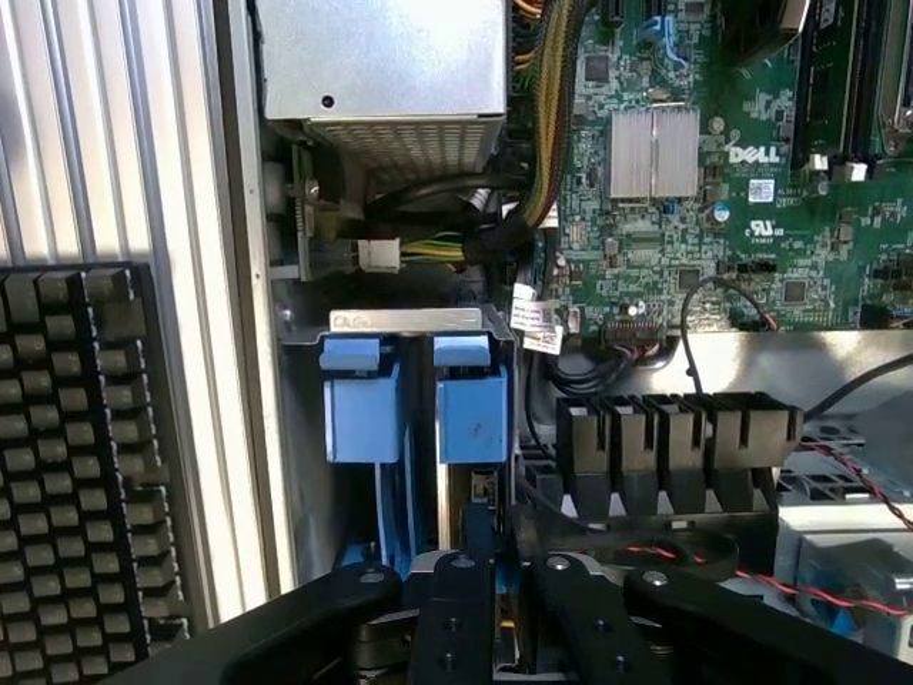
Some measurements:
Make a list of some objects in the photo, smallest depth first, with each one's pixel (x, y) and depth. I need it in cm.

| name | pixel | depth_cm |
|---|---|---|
| silver heatsink | [410, 90] | 14.5 |
| black yellow cable bundle | [555, 56] | 20.3 |
| black yellow cable bundle | [441, 247] | 22.8 |
| black plastic bracket | [631, 427] | 23.8 |
| silver heatsink | [652, 153] | 28.3 |
| black RAM module | [801, 146] | 28.3 |
| green motherboard | [816, 246] | 29.9 |
| black keyboard | [92, 568] | 32.0 |

